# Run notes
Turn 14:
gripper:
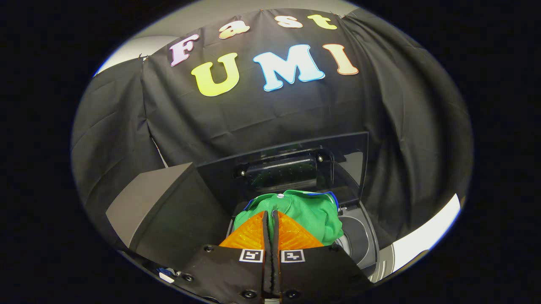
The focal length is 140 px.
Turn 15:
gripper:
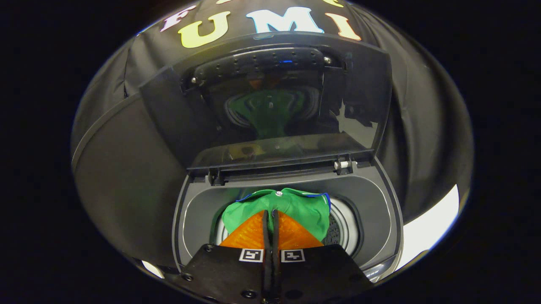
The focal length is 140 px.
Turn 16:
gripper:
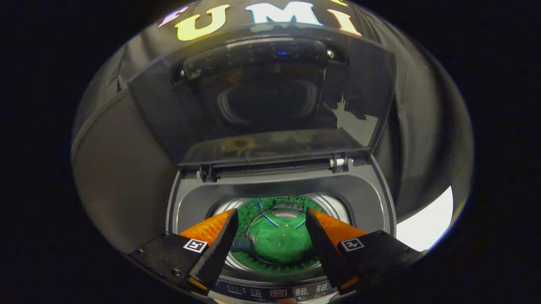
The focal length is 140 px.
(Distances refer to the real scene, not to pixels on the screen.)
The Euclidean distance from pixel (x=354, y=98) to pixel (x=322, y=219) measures 15.9 cm.
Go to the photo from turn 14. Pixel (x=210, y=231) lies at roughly 27.3 cm from the camera.
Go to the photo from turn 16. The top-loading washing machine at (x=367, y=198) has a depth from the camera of 18.4 cm.
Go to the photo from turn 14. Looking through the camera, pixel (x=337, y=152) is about 24.4 cm away.
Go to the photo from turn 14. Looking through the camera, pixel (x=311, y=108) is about 70.0 cm away.
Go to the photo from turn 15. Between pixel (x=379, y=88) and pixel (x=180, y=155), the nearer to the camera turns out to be pixel (x=379, y=88).
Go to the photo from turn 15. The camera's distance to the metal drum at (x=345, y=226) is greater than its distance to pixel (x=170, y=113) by 6.2 cm.
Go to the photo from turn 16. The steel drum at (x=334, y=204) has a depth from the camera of 23.9 cm.
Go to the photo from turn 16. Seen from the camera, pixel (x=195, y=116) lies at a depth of 14.4 cm.
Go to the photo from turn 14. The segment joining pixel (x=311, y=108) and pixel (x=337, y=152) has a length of 55.4 cm.
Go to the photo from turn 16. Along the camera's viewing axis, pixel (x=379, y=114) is 14.5 cm out.
